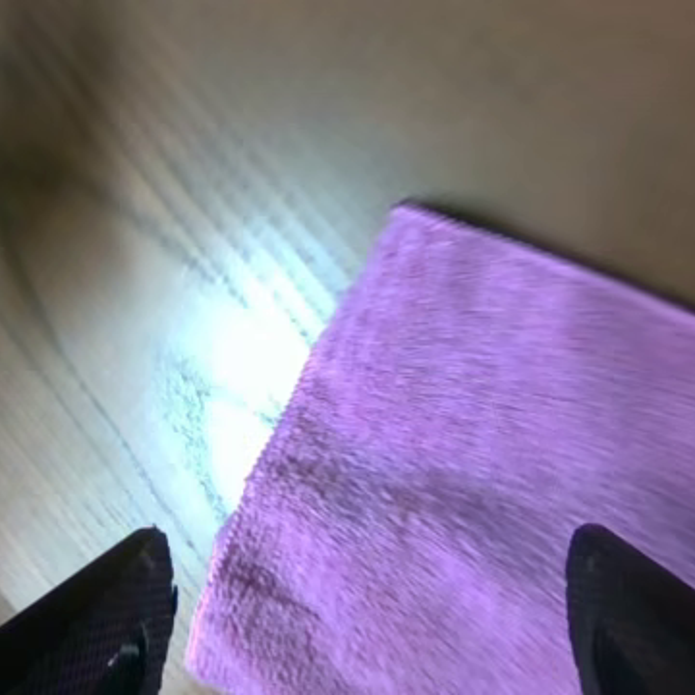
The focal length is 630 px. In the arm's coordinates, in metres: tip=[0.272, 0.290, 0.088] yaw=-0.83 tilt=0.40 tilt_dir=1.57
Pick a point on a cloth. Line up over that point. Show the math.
Cloth: at (524, 404)
Going straight down, the gripper lands at: (461, 408)
Error right in the picture ≈ 0.019 m
Error up in the picture ≈ 0.003 m
Picture right, in the arm's axes = (cos(yaw), sin(yaw)) = (cos(-0.83), sin(-0.83)) = (0.675, -0.738)
Picture up, in the arm's axes = (-sin(yaw), cos(yaw)) = (0.738, 0.675)
Move = error right × picture right + error up × picture up = 0.019 × (0.675, -0.738) + 0.003 × (0.738, 0.675) = (0.015, -0.012) m
Target = tip + move = (0.272, 0.290) + (0.015, -0.012) = (0.287, 0.278) m
Distance to move = √(0.015² + (-0.012)²) = 0.019 m
Lined up before moving (within 0.02 m)? 0.019 < 0.02, so yes
